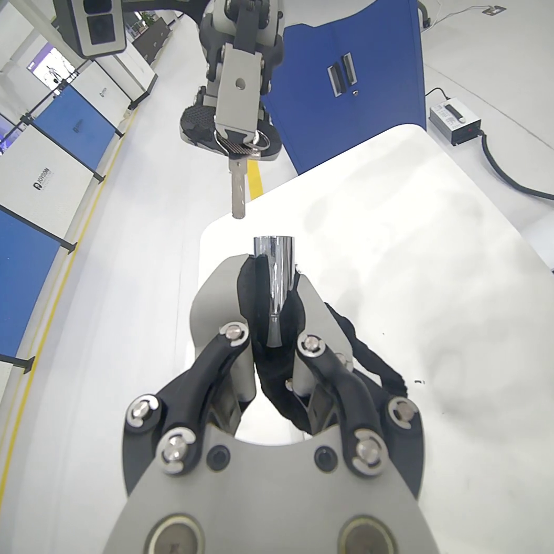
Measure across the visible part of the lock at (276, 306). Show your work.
True size ≈ 5.0 cm
Endpoints: (273, 235), (278, 346)
Apparent size = √((278 - 273)² + (346 - 235)²) = 111 px
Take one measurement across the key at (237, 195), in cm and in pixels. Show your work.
True size ≈ 3.3 cm
Endpoints: (237, 159), (237, 219)
Apparent size = 219 - 159 = 60 px
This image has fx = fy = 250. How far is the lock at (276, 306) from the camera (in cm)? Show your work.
Distance = focal length · true size / apparent size = 250 · 5.0 / 111 = 11.3 cm
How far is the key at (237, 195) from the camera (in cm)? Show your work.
Distance = focal length · true size / apparent size = 250 · 3.3 / 60 = 13.8 cm
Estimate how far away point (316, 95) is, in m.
0.942
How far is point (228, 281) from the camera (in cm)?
9.9
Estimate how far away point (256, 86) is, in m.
0.127
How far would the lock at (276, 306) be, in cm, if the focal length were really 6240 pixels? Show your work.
Distance = focal length · true size / apparent size = 6240 · 5.0 / 111 = 281.1 cm
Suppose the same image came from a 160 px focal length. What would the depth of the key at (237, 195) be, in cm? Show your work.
Distance = focal length · true size / apparent size = 160 · 3.3 / 60 = 8.8 cm
